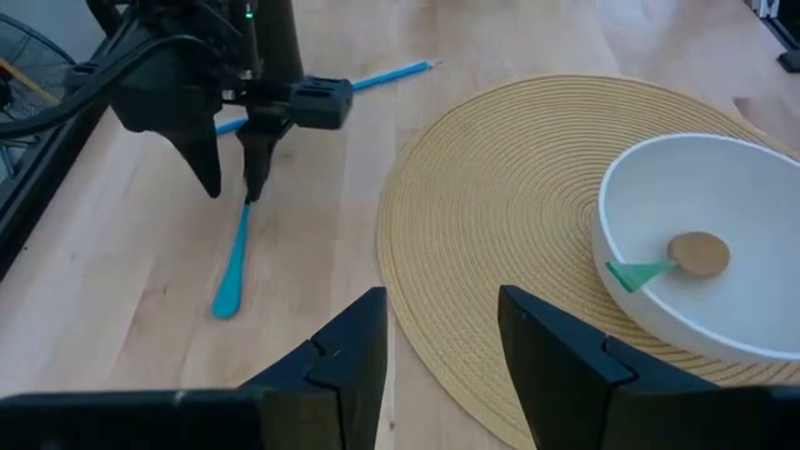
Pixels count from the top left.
How far does the TCP still need to travel forward to reach the level of the bowl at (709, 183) in m? Answer in JSON. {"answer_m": 0.182}
Looking at the image, is the bowl situated on the gripper's left or right? Answer in JSON. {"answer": "right"}
